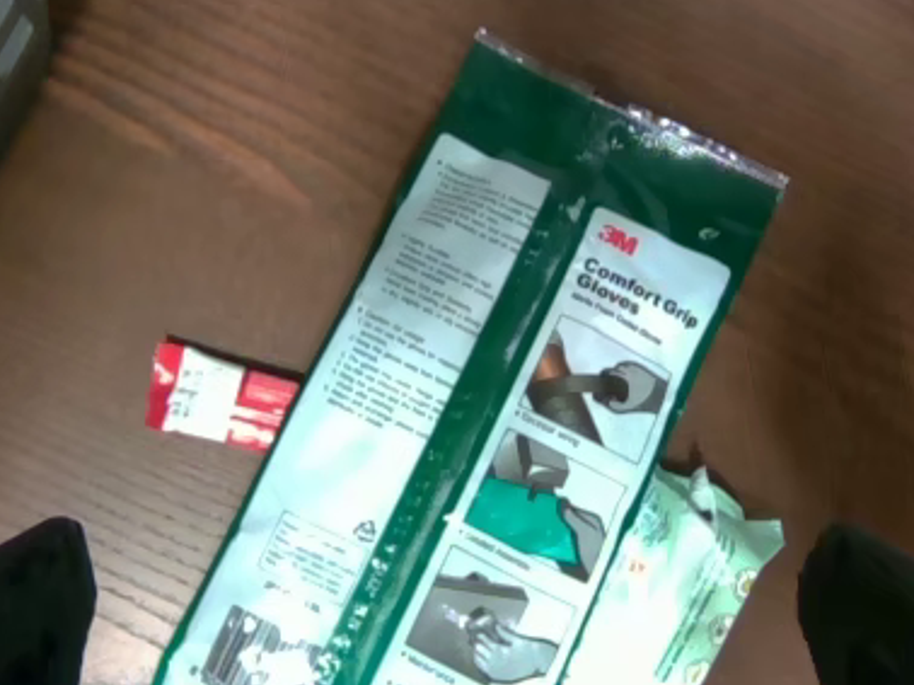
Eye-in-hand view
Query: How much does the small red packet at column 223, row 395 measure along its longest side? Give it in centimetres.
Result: around 5.3 centimetres
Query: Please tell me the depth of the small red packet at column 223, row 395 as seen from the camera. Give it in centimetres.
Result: Roughly 30.4 centimetres from the viewpoint.
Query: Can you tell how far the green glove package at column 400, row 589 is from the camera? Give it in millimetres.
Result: Approximately 284 millimetres.
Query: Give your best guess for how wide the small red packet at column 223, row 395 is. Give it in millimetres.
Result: Looks like 32 millimetres.
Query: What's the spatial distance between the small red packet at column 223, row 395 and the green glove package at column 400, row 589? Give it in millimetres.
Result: That's roughly 99 millimetres.
